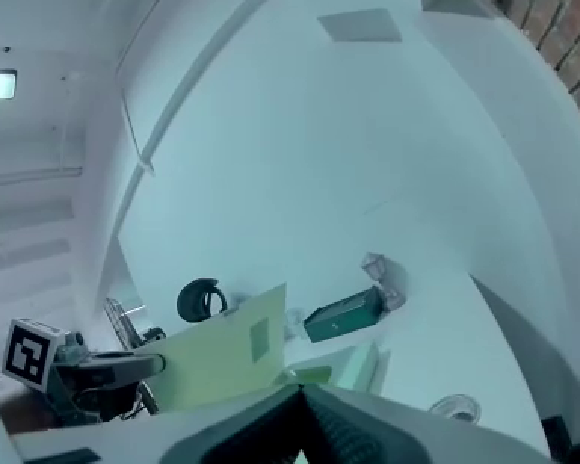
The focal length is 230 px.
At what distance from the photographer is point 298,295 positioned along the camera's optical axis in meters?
0.872

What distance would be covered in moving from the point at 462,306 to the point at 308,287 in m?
0.544

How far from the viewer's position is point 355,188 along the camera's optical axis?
27.98 inches

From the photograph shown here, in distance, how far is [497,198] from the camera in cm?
48.1

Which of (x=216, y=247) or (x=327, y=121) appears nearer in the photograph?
(x=327, y=121)

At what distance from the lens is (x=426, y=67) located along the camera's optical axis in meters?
0.518

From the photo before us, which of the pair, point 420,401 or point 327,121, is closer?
point 420,401

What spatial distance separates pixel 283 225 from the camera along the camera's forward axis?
87.8cm

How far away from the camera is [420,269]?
617 millimetres

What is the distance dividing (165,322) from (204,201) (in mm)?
1121

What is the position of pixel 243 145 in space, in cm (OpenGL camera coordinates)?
(-19.4, 36.4, -94.6)

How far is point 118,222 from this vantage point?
182.1cm

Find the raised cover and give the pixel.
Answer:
(218, 355)

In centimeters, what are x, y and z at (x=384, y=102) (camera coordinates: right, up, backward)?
(27.9, 40.6, -63.2)

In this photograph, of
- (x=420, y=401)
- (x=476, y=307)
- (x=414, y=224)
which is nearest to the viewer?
(x=420, y=401)

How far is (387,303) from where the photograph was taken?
0.630 m

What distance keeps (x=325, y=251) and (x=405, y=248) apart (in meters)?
0.272

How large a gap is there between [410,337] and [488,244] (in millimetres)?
372
